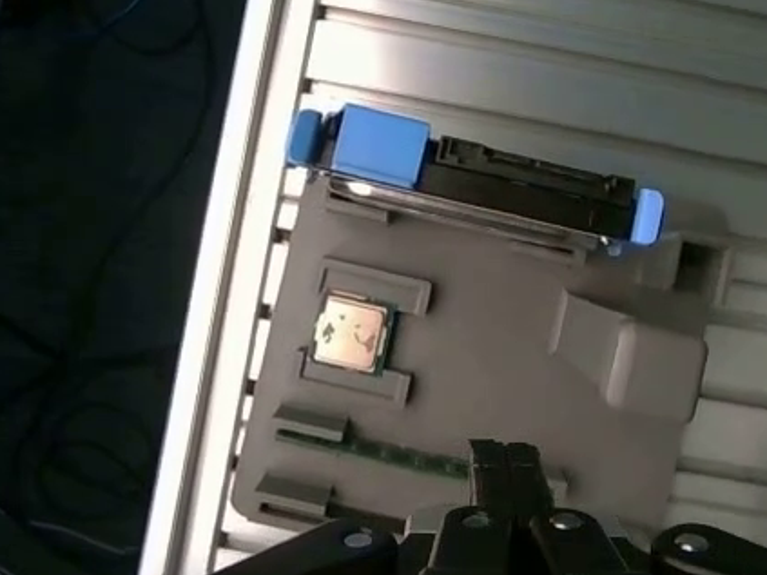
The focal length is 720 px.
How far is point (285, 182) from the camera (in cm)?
37.3
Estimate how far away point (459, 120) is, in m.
0.375
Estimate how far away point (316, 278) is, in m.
0.352
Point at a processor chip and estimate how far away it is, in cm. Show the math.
Location: (354, 323)
Edge pixels: (315, 324), (386, 340)
Apparent size = sqrt((386 - 315)^2 + (340 - 324)^2) = 73 px
Physical size ≈ 3.5 cm
Distance from the camera = focal length * physical size / apparent size = 720 * 3.5 / 73 = 34.5 cm
